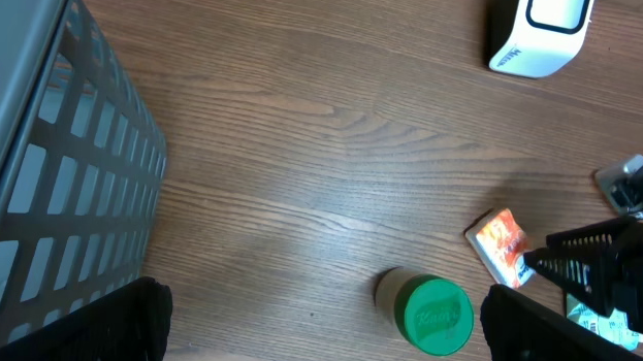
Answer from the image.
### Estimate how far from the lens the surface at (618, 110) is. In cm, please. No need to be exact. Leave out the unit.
45

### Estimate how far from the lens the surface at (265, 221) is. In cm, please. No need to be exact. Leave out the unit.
37

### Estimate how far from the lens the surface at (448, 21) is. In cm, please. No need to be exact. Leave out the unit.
43

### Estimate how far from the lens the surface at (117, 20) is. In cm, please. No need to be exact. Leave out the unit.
37

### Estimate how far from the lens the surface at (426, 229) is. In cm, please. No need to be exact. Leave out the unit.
39

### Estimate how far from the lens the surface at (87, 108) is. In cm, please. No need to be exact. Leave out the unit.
16

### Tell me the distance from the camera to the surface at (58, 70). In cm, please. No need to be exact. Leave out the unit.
14

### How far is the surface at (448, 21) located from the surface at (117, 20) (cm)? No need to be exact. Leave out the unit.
40

